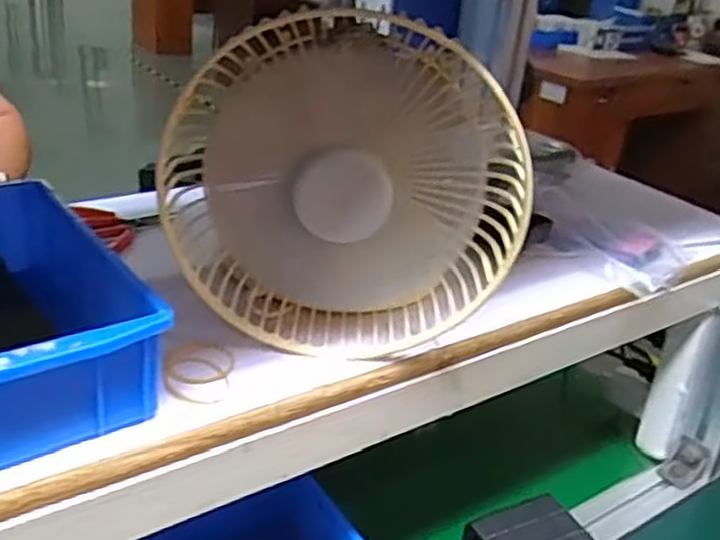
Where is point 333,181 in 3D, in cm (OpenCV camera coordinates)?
(-1.5, -4.8, 40.5)

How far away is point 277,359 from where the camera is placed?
436mm

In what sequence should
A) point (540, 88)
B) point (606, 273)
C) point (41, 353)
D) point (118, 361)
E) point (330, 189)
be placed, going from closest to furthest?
point (41, 353)
point (118, 361)
point (330, 189)
point (606, 273)
point (540, 88)

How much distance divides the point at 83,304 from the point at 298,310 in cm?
12.8

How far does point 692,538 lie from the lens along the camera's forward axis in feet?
2.261

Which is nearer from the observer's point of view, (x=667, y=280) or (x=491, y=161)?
(x=491, y=161)

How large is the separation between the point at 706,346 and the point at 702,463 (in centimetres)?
11.8

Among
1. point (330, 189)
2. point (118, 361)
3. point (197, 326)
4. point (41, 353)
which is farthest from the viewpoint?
point (197, 326)

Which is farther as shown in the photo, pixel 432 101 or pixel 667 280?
pixel 667 280

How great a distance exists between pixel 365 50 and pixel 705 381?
492 mm

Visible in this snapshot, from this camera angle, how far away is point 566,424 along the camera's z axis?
0.918 m

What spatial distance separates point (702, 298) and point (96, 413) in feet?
1.848

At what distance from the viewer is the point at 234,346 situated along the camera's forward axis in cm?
44.2

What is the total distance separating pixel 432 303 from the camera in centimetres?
46.3

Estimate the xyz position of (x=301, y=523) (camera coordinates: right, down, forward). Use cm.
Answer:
(-4.6, 19.4, 57.9)

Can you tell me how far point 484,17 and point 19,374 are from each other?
2.184 ft

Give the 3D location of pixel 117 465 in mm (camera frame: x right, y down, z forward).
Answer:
(-115, 92, 353)

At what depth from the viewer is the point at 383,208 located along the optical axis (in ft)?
1.346

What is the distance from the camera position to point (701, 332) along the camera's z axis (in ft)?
2.308

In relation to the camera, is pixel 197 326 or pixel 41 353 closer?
pixel 41 353

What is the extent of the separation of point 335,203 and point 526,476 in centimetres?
65.6

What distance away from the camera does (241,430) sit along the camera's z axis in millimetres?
389

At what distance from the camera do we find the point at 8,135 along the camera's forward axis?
974 millimetres
